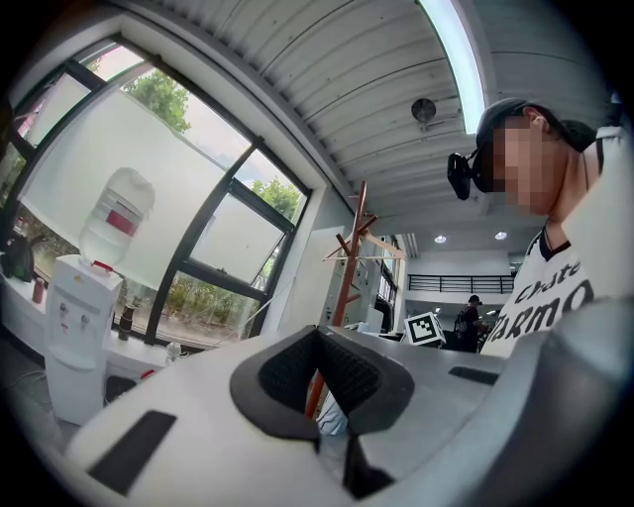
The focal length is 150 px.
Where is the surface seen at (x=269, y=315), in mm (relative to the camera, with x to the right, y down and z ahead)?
(-447, 612, 1389)

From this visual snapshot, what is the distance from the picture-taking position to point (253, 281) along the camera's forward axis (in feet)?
5.126

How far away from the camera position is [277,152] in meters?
1.562

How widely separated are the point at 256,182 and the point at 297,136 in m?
0.705

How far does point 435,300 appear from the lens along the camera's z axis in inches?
165.75

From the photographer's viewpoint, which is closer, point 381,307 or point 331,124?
point 331,124

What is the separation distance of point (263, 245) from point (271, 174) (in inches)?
33.56

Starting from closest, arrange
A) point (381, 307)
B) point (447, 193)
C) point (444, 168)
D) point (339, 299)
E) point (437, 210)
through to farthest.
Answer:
1. point (339, 299)
2. point (444, 168)
3. point (447, 193)
4. point (437, 210)
5. point (381, 307)

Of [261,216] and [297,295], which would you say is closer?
[297,295]

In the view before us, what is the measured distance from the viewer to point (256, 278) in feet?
5.178

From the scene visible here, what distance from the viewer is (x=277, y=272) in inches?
62.46

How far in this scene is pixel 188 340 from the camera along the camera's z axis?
3.208 ft

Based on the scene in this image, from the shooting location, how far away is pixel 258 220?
1559 millimetres

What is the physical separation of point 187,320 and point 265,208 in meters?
1.306

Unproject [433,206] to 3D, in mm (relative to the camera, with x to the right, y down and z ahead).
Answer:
(1842, -740, 1925)

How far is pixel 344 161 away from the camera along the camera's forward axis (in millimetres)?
1807

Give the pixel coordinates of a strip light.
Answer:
(464, 70)

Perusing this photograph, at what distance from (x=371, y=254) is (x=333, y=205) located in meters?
1.552
